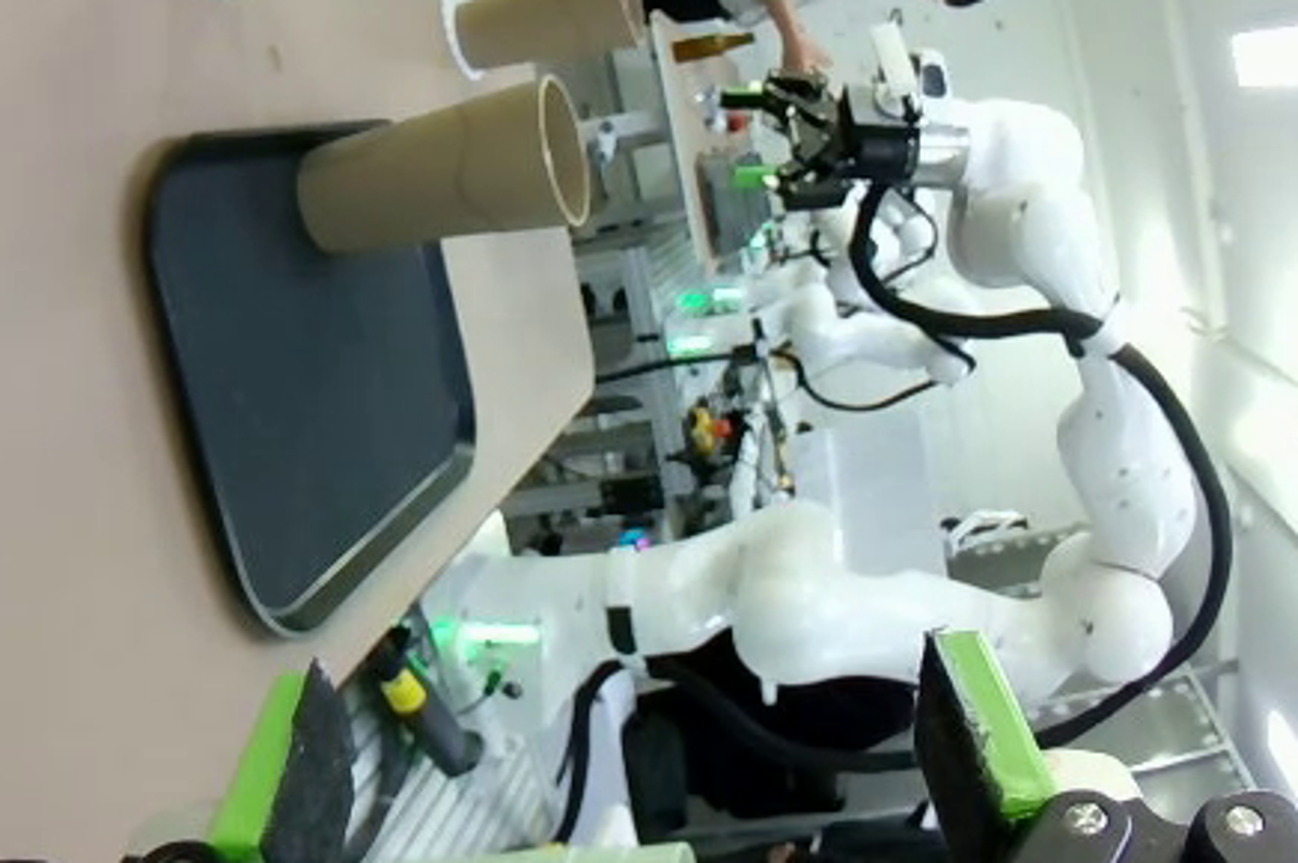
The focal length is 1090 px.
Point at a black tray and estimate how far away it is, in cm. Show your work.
Position in the image: (317, 367)
Endpoints: (265, 133), (363, 574)
Size in pixels = √((363 - 265)² + (574 - 133)²) = 452 px
True size ≈ 26.1 cm
Distance = focal length × true size / size in pixels = 1090 × 26.1 / 452 = 62.9 cm
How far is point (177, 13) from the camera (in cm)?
53.1
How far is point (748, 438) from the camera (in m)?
2.783
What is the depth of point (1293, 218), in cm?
302.8
